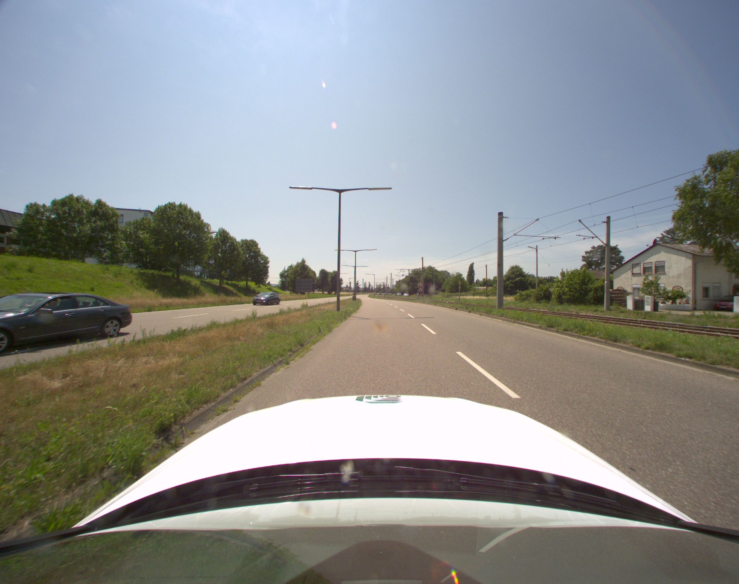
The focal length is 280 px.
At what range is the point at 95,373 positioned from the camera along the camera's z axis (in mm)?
4533

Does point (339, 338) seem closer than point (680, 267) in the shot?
Yes

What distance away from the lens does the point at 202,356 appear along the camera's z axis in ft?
18.0

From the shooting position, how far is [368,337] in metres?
9.22

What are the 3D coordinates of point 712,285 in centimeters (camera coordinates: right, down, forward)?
(3417, -54, 2800)

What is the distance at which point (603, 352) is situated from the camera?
255 inches

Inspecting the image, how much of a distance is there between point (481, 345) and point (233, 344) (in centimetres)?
628

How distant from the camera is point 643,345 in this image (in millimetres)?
6381

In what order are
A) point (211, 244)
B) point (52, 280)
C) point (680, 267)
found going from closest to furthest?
point (52, 280) < point (680, 267) < point (211, 244)

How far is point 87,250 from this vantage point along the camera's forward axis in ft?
104

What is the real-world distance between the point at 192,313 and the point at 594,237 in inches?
1132

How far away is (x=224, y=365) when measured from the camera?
482 centimetres

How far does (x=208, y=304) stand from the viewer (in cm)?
2544

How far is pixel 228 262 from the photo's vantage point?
4452 cm

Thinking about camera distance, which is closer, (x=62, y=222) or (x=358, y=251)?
(x=62, y=222)

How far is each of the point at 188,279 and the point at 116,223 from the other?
1054 cm

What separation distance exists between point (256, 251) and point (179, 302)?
1270 inches

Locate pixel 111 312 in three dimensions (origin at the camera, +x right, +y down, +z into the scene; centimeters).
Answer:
(-851, 69, 894)

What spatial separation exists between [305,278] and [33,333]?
63005 millimetres

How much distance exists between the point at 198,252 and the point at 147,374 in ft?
124

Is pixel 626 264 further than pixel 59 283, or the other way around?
pixel 626 264

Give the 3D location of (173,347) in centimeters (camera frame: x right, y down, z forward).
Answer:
(-411, 115, 564)

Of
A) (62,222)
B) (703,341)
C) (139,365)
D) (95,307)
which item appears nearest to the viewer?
(139,365)
